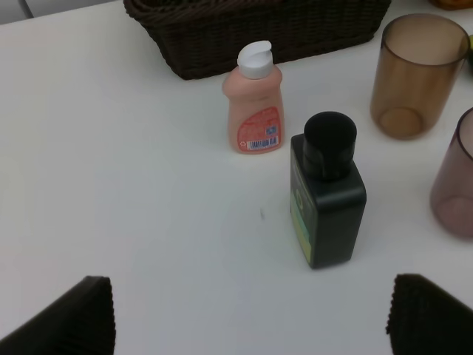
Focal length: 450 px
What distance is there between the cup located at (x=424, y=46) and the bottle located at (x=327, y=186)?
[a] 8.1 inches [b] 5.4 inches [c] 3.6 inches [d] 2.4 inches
a

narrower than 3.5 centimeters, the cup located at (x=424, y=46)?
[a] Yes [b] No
b

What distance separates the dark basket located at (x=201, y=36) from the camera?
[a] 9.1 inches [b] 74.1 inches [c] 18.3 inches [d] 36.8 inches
c

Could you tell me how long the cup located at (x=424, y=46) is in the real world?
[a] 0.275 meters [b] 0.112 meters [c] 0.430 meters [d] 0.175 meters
b

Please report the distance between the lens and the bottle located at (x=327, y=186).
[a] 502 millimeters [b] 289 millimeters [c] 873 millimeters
b

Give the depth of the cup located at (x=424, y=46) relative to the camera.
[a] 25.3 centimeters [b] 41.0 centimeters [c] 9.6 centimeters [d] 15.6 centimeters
b

